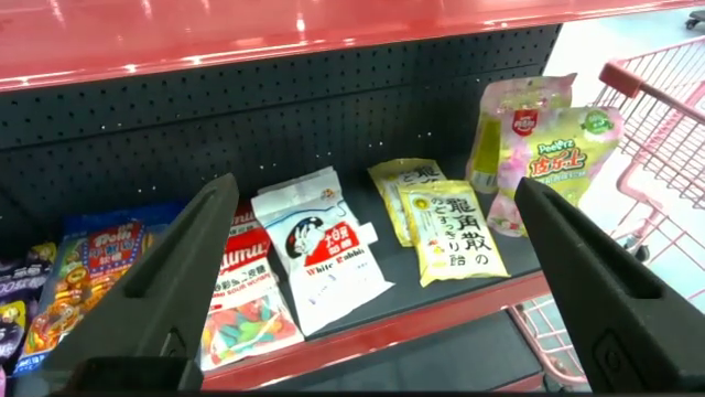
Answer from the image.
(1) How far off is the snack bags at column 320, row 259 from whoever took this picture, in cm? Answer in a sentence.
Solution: Measured from the camera, the snack bags at column 320, row 259 is 50.9cm away.
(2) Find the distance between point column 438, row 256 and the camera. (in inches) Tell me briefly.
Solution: Point column 438, row 256 lies at roughly 20.9in from the camera.
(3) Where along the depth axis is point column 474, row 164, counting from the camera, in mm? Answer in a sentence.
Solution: The z-distance from the camera to point column 474, row 164 is 616mm.
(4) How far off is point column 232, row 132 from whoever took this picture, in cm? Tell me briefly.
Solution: Point column 232, row 132 sits 55.8cm from the camera.
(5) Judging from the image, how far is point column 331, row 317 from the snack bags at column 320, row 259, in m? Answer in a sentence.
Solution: Measured point to point, point column 331, row 317 and the snack bags at column 320, row 259 are 0.079m apart.
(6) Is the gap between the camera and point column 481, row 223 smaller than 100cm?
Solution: yes
